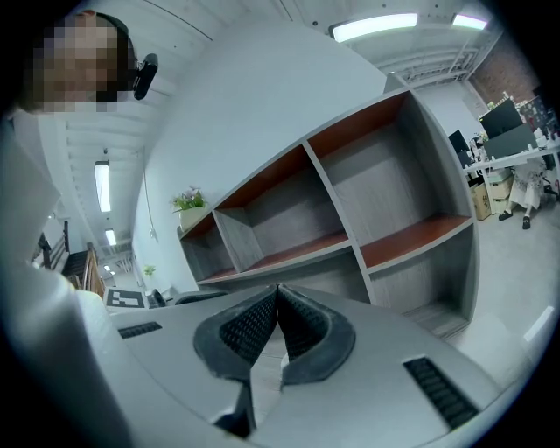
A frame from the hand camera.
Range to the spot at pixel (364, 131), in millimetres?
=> 262 millimetres
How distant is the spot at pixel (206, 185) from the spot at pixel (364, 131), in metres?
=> 0.645 metres
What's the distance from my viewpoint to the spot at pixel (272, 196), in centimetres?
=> 42.7 centimetres
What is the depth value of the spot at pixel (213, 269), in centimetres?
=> 57.9 centimetres
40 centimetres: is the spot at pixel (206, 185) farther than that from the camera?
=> yes
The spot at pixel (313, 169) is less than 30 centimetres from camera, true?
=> no
